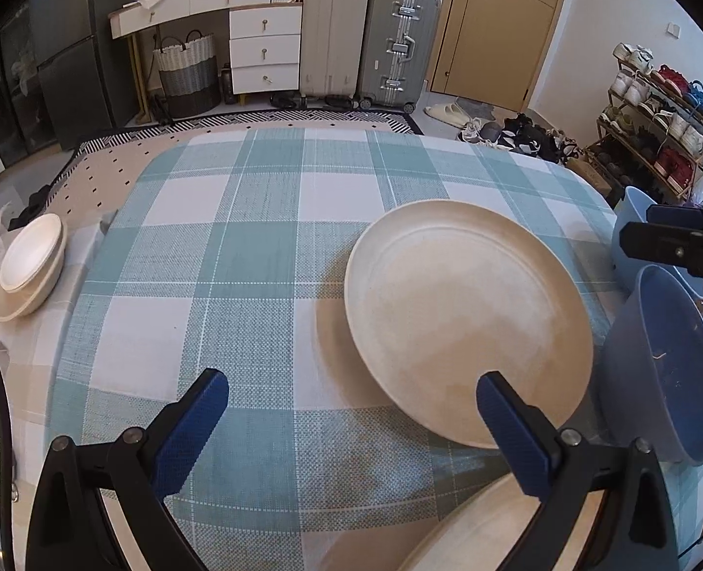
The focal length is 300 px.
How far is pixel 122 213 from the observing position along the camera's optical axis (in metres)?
0.276

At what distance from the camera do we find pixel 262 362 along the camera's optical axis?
207 millimetres

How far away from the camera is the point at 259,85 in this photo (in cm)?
156.1

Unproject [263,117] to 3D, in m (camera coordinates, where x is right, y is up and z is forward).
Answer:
(-0.559, 1.074, 1.657)

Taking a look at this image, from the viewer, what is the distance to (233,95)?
5.508 feet

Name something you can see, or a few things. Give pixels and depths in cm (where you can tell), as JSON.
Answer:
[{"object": "shoe rack", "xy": [663, 120]}, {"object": "checked cloth", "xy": [242, 251], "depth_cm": 26.3}]

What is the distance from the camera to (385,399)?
0.660 feet

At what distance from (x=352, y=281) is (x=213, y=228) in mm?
157

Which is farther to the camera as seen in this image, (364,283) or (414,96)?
(414,96)

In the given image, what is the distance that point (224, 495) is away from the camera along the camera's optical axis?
147 millimetres

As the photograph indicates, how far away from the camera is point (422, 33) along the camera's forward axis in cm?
133.8

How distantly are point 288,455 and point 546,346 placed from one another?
23.4 centimetres

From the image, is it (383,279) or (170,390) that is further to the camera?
(383,279)

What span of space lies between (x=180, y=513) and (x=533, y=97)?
3.627m

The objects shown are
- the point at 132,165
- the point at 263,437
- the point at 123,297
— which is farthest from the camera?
the point at 132,165

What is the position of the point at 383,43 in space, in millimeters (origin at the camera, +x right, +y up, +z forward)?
(196, 1488, 1400)

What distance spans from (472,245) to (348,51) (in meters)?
1.822

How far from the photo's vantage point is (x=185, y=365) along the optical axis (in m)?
0.195
